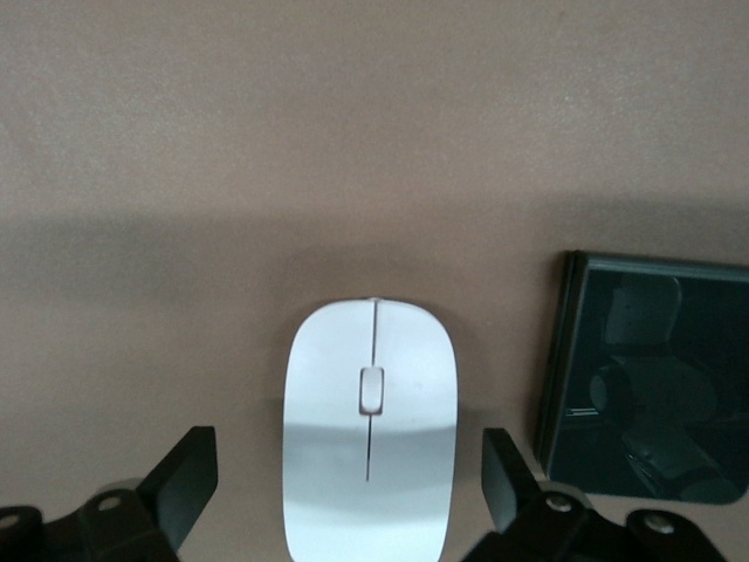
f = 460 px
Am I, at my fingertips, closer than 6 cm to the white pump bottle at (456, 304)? I can't answer that: there isn't a white pump bottle in the photo.
Q: how far are the fingertips from the mouse? My estimate: 2.8 cm.
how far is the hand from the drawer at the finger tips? This photo doesn't show any drawer.
